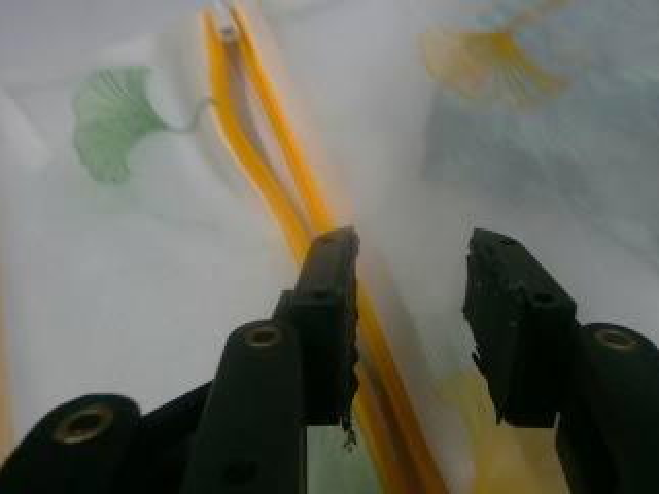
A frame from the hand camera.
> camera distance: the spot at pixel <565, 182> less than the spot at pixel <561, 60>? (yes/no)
Yes
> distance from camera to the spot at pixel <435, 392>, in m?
0.118
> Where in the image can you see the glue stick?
Not in view
